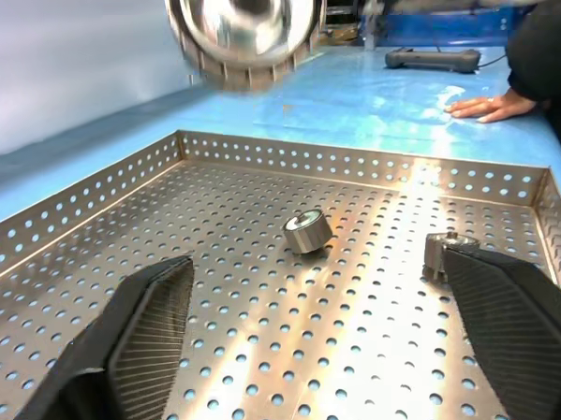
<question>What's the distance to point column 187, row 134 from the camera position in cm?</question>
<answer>Approximately 45.5 centimeters</answer>
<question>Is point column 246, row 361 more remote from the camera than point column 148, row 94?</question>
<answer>No</answer>
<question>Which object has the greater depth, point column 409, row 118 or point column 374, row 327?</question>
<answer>Point column 409, row 118</answer>
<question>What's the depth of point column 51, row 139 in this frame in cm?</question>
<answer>Approximately 57.9 centimeters</answer>
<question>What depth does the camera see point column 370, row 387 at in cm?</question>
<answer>Approximately 18.8 centimeters</answer>
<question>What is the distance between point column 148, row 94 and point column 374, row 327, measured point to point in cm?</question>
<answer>Approximately 70.3 centimeters</answer>
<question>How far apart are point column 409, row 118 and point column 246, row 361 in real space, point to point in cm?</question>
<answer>Approximately 49.2 centimeters</answer>
